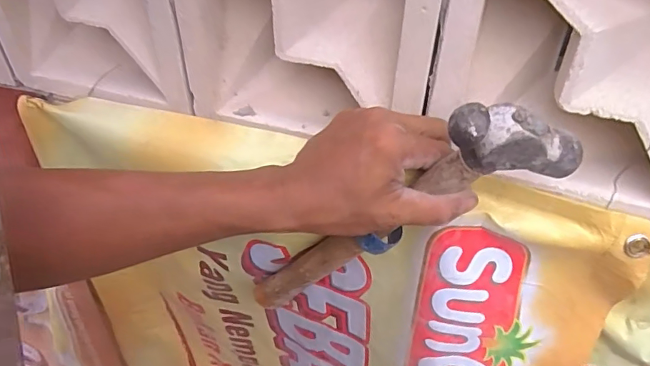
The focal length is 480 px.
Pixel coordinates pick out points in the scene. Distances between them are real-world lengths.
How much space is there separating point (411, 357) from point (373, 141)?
0.251 meters

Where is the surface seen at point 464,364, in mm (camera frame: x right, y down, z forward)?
(127, 165, 432)

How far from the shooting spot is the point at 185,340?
68.2 centimetres

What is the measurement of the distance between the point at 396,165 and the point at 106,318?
1.720 feet

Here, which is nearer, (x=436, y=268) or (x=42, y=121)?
(x=436, y=268)

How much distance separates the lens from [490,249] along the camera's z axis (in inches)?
14.63

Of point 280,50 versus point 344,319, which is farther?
point 344,319

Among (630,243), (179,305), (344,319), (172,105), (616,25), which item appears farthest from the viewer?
(179,305)

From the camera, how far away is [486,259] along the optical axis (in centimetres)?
37.6

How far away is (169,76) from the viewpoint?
0.409 meters

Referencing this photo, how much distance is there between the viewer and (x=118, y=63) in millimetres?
451

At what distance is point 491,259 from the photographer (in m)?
0.376

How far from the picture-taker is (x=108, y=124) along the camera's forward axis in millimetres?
432

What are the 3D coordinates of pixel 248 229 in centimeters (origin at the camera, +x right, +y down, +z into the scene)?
(-5.3, 3.2, 32.9)

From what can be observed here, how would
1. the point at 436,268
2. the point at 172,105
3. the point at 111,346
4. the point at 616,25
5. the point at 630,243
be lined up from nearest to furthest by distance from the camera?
the point at 616,25 < the point at 630,243 < the point at 436,268 < the point at 172,105 < the point at 111,346

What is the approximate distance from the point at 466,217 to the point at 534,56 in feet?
0.414

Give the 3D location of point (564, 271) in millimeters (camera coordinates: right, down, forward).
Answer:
(189, 69, 374)

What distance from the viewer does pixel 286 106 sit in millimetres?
416

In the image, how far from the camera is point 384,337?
0.482 meters

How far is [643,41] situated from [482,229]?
0.525 ft

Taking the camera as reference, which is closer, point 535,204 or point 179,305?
point 535,204

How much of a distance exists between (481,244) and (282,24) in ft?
0.737

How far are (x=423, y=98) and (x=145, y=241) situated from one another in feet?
0.715
